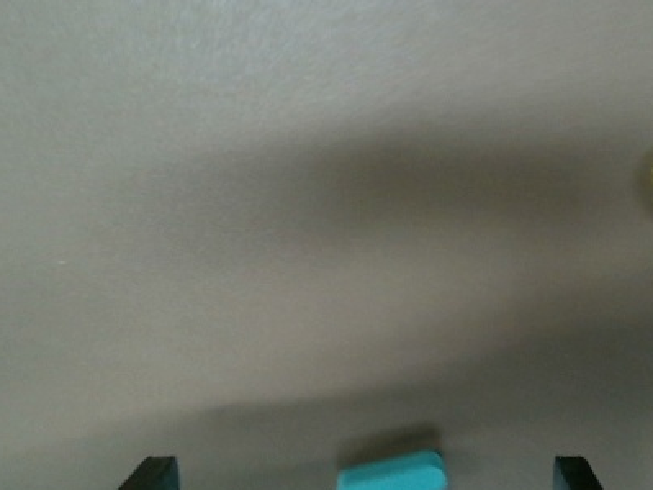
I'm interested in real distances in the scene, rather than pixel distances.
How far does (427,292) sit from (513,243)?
0.085ft

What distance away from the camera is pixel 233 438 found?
7.30 inches

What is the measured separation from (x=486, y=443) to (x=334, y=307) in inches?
2.33

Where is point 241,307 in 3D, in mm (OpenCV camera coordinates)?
(-22, 17, 175)

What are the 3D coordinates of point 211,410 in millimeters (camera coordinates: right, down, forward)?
(-32, 46, 184)

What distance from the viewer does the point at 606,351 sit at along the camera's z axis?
167 millimetres

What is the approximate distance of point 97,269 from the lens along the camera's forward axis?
176mm

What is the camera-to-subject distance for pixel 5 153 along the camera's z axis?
0.170m

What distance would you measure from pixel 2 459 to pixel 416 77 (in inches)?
6.25

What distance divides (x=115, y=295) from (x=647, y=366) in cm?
14.6

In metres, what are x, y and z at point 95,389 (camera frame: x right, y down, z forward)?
(-0.063, 0.040, 0.186)

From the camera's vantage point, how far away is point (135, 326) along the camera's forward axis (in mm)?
180

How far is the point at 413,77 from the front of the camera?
0.504 ft

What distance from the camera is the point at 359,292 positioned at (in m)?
0.170

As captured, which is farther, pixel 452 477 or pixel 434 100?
pixel 452 477

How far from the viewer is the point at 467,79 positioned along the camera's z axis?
15.2 centimetres

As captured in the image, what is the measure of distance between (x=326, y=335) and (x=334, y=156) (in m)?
0.049

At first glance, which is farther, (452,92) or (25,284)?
(25,284)

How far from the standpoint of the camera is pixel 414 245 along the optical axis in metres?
0.165

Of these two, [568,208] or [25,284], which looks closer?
[568,208]

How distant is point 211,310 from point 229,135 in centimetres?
4.7
